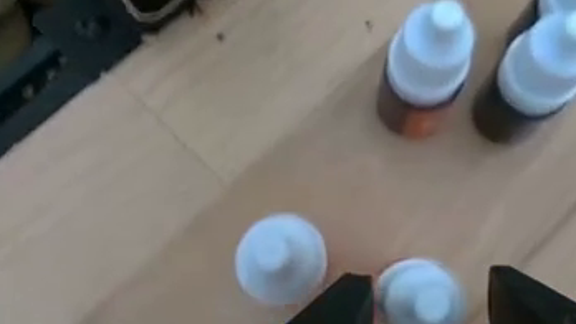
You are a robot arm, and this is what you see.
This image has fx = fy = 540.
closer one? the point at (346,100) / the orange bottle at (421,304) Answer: The orange bottle at (421,304)
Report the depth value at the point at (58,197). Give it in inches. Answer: Roughly 5.7 in
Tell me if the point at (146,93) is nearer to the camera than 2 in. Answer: No
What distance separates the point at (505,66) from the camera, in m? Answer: Roughly 0.115 m
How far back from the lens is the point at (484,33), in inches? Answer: Roughly 5.8 in
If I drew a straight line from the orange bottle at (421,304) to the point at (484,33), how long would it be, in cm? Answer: Roughly 8.1 cm
